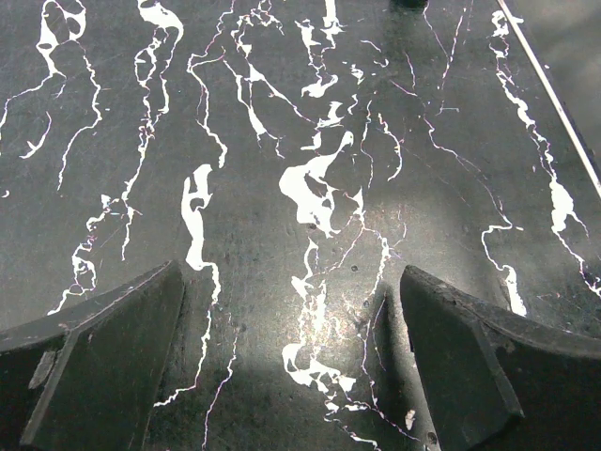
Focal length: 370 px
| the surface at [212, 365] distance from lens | 5.7 in |
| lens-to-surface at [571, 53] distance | 8.6 in |
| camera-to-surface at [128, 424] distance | 4.0 in |
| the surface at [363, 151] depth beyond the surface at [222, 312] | 1.3 in |
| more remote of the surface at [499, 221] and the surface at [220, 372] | the surface at [499, 221] |
